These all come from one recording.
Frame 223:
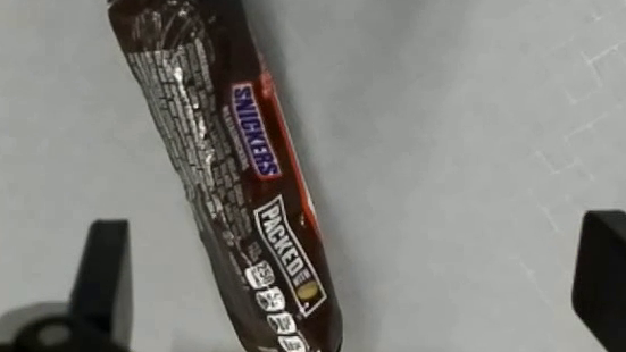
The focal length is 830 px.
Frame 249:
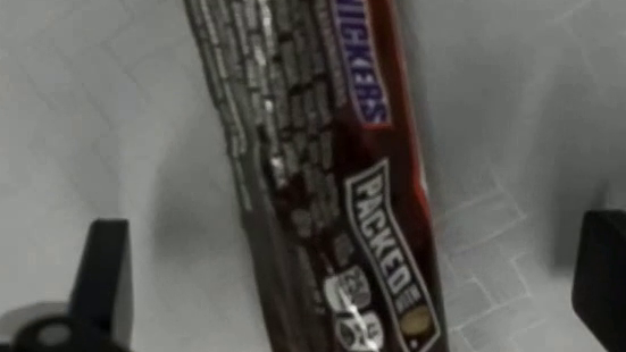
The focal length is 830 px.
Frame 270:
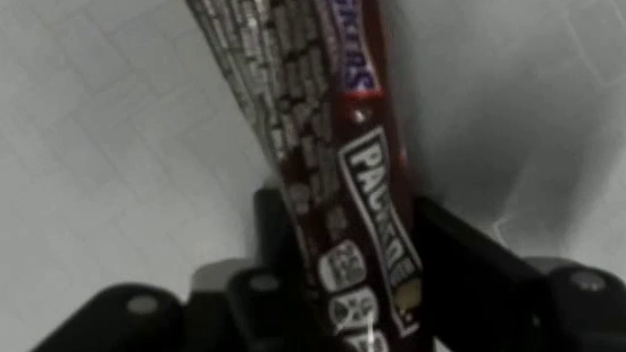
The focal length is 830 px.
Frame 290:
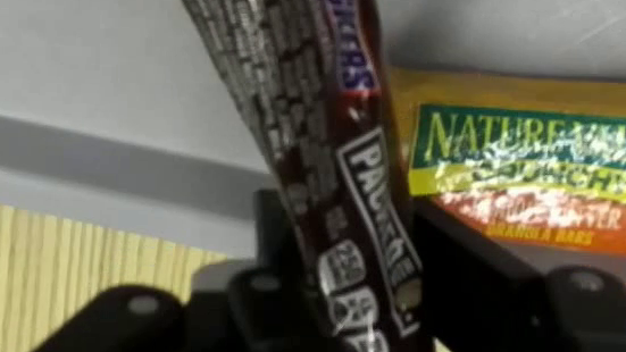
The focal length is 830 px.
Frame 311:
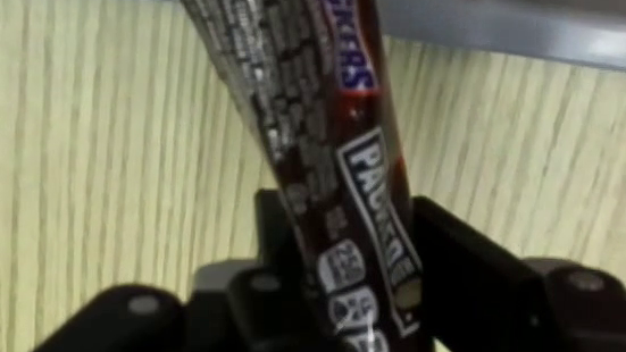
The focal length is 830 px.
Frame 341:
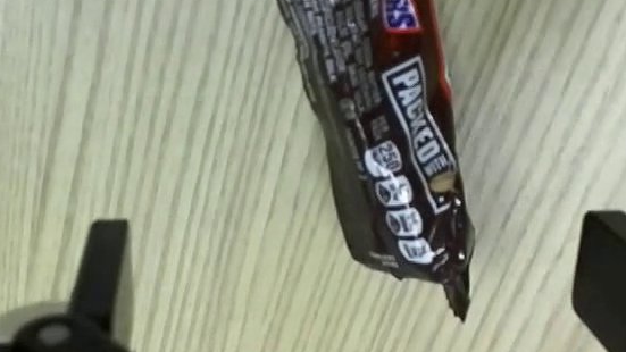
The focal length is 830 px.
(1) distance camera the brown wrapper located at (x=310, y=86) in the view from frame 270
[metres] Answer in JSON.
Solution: {"value_m": 0.131}
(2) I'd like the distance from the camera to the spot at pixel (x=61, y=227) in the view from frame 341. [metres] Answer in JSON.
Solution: {"value_m": 0.246}
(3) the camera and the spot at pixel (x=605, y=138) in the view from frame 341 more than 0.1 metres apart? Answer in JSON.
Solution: {"value": true}
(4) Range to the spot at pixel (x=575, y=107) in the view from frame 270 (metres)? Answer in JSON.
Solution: {"value_m": 0.164}
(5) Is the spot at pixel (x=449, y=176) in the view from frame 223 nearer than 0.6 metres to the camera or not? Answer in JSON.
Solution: {"value": true}
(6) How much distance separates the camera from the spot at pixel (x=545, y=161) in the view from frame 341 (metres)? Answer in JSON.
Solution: {"value_m": 0.223}
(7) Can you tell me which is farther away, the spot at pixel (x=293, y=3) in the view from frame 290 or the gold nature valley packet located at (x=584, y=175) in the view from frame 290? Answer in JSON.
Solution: {"value": "gold nature valley packet located at (x=584, y=175) in the view from frame 290"}
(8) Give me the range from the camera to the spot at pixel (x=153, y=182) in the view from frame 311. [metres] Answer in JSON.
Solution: {"value_m": 0.225}
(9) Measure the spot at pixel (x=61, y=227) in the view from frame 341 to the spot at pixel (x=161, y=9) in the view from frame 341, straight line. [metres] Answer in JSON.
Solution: {"value_m": 0.078}
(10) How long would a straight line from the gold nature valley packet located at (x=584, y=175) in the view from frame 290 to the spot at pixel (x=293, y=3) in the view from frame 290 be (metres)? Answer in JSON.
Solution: {"value_m": 0.106}
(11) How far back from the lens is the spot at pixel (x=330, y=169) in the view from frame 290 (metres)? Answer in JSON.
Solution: {"value_m": 0.135}
